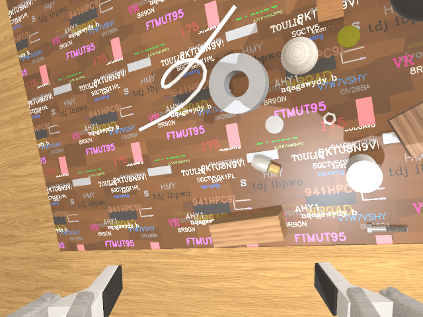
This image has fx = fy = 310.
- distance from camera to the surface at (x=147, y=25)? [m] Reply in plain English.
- It's about 0.432 meters away.
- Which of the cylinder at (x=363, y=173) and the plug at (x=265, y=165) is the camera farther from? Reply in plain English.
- The plug, I'd say.
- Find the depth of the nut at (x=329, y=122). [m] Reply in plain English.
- About 0.350 meters.
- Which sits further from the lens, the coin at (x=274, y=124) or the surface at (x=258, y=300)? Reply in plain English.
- The surface at (x=258, y=300), it's more distant.
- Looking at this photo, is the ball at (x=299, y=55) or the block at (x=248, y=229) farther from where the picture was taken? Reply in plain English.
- The block is the farther one.
